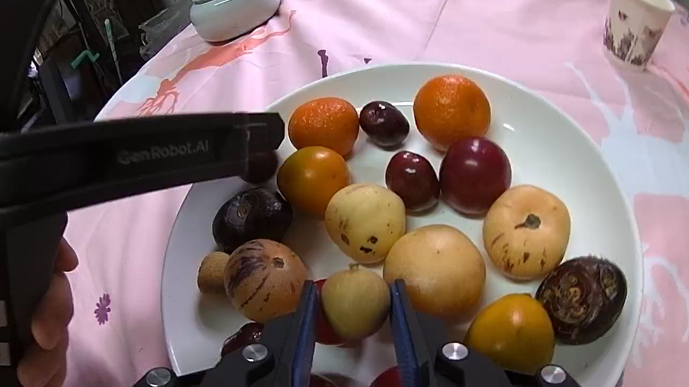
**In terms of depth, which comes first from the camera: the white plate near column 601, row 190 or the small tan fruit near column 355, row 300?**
the small tan fruit

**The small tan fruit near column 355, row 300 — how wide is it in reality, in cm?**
2.5 cm

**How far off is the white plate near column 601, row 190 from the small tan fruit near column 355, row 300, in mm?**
140 mm

